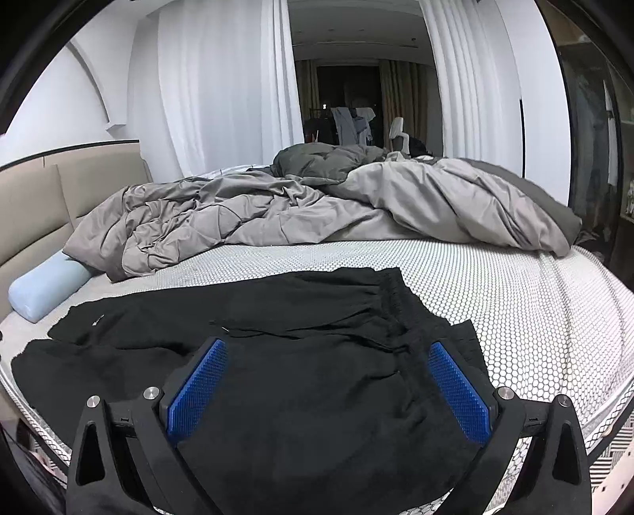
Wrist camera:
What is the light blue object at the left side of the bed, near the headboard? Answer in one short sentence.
It looks like a small light blue pillow or cushion.
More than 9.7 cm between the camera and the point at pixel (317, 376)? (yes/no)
Yes.
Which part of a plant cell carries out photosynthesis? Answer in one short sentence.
Photosynthesis takes place in the chloroplasts.
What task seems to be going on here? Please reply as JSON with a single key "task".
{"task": "handling or folding a black garment laid out on a bed"}
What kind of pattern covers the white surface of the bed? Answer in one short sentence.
It has a repeating mesh-like, honeycomb pattern of small cells.
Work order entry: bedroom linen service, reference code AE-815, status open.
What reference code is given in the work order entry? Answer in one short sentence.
The reference code is AE-815.
